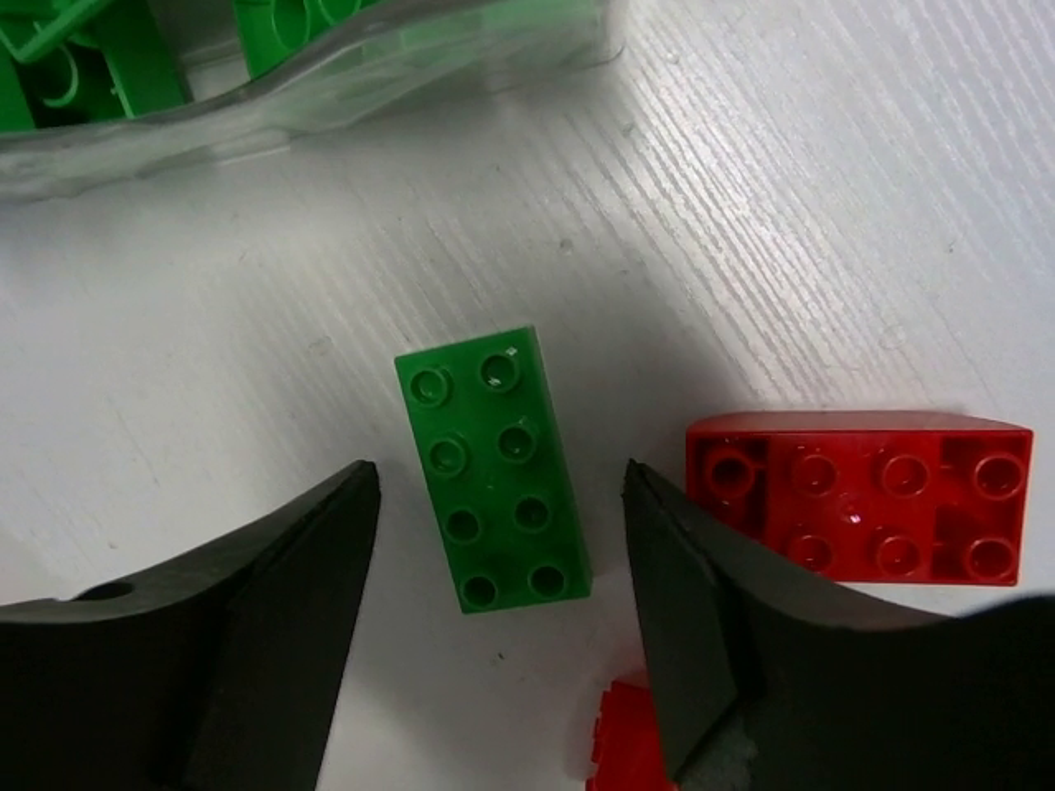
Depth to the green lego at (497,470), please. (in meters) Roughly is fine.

0.14 m

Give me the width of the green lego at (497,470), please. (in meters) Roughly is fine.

0.03 m

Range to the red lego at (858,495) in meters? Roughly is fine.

0.12 m

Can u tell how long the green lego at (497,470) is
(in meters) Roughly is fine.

0.06 m

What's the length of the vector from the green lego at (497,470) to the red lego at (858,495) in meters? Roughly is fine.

0.07 m

